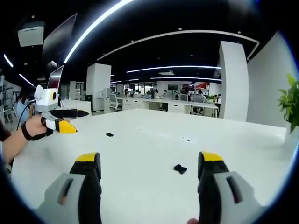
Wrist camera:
the surface at column 212, row 75 depth from viewpoint (metres)	4.23
the bench near column 140, row 154 depth estimate (metres)	0.27
camera-to-surface at column 179, row 164 distance (metres)	0.21
foreground pick, the surface at column 166, row 75 vs the surface at column 117, row 170	surface at column 117, row 170
